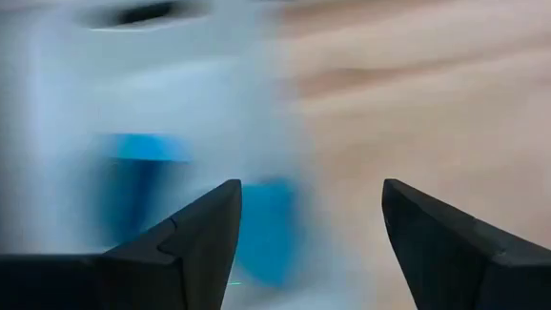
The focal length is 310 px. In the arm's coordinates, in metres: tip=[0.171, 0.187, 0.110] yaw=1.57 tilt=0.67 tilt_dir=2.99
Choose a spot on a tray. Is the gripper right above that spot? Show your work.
Tray: at (37, 110)
Spot straight below the gripper: (282, 218)
Gap right in the picture ≈ -0.182 m
Gap up in the picture ≈ 0.076 m
Picture right, in the arm's axes = (cos(yaw), sin(yaw)) = (cos(1.57), sin(1.57)) = (0.001, 1.000)
Picture up, in the arm's axes = (-sin(yaw), cos(yaw)) = (-1.000, 0.001)
Move = gap right × picture right + gap up × picture up = -0.182 × (0.001, 1.000) + 0.076 × (-1.000, 0.001) = (-0.076, -0.182) m
Goal = tip + move = (0.171, 0.187) + (-0.076, -0.182) = (0.095, 0.005) m
Length of the move = √((-0.076)² + (-0.182)²) = 0.197 m
Lined up (within 0.02 m)? 0.197 ≥ 0.02, so no
